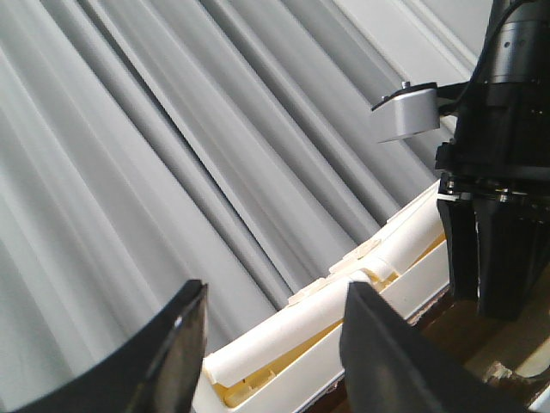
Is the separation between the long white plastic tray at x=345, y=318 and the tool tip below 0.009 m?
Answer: No
